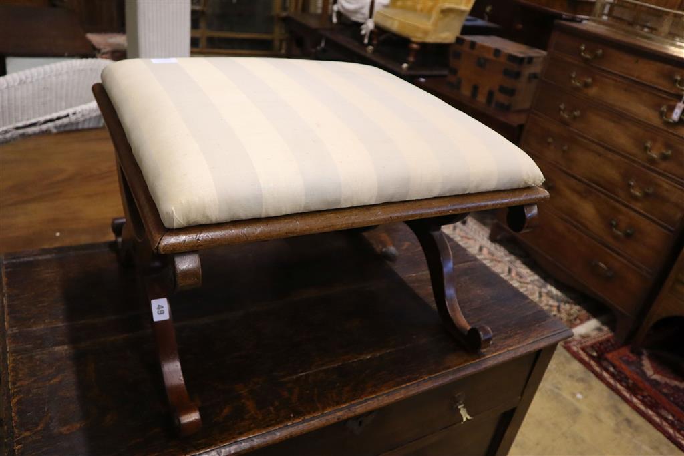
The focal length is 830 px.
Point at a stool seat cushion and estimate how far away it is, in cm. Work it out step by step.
Position in the image: (296, 139)
Opposite edges: (119, 119), (536, 167)
Size in pixels = √((536 − 119)² + (167 − 119)²) = 420 px
True size ≈ 49.9 cm
Depth = focal length × true size / size in pixels = 830 × 49.9 / 420 = 98.6 cm
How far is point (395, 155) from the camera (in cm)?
97.5
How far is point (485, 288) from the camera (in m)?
1.269
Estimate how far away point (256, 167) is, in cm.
90.7
